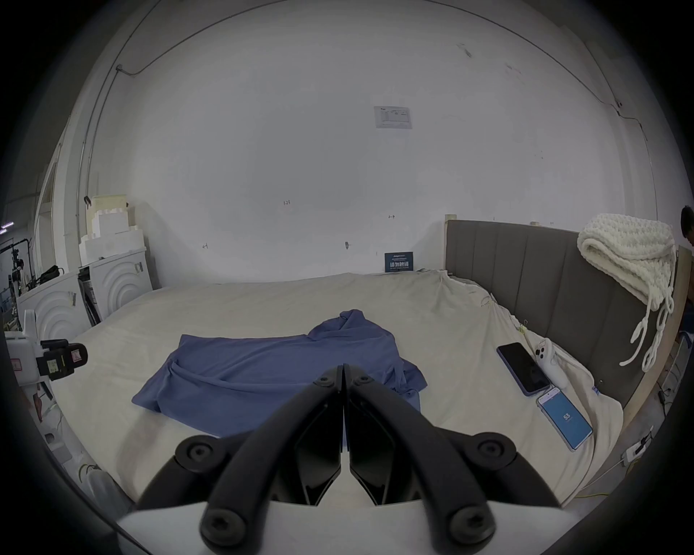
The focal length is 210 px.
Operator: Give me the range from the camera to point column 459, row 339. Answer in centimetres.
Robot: 47.3 centimetres
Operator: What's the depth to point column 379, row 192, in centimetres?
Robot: 111.0 centimetres
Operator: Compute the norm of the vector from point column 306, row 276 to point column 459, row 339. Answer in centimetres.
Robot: 96.1 centimetres
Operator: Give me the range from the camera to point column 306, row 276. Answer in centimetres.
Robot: 124.7 centimetres
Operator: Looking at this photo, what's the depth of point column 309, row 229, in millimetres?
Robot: 1174 millimetres
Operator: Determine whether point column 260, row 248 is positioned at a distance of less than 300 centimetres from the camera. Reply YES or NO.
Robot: YES
